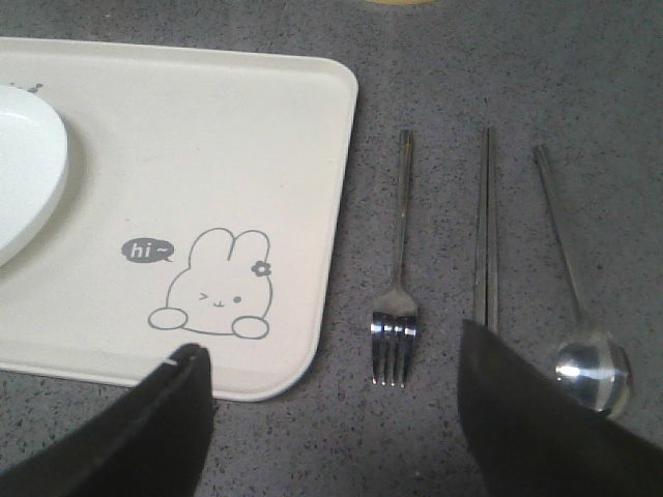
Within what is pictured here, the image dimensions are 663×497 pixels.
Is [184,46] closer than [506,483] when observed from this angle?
No

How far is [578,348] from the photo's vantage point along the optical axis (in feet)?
0.885

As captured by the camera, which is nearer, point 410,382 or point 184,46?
point 410,382

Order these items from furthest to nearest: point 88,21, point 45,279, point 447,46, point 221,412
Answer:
point 88,21 → point 447,46 → point 45,279 → point 221,412

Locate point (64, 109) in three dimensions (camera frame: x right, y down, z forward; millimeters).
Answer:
(-196, -95, 383)

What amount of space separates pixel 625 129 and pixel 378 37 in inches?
7.98

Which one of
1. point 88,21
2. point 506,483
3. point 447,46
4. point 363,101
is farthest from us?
point 88,21

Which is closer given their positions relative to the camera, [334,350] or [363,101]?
[334,350]

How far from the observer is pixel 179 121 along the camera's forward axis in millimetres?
374

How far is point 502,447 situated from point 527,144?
30.1 cm

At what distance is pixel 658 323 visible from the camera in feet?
0.909

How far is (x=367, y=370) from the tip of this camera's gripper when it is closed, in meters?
0.155

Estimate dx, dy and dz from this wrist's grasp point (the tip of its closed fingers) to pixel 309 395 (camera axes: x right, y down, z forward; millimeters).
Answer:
(-13, 48, 142)

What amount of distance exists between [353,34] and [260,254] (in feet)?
0.758

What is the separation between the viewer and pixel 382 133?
36.5 centimetres

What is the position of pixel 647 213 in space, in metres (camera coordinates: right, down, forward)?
(0.198, -0.014, 0.319)

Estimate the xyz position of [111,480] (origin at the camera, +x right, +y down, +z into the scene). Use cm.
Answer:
(-2.9, 3.2, 6.8)

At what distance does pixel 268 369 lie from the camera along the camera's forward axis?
0.265 meters

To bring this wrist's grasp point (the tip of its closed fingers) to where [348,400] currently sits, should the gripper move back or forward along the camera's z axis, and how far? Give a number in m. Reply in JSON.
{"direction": "forward", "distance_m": 0.140}

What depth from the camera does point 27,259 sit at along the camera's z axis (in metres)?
0.306

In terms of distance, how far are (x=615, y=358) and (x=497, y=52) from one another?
261 millimetres

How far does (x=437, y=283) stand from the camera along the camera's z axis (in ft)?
0.965

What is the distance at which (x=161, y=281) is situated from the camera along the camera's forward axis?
0.976ft

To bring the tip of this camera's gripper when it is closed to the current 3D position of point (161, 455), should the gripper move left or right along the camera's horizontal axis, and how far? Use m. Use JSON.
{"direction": "left", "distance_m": 0.031}

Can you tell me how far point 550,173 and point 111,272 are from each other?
282 millimetres

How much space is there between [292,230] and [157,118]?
5.72 inches

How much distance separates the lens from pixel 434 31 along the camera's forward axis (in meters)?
0.435
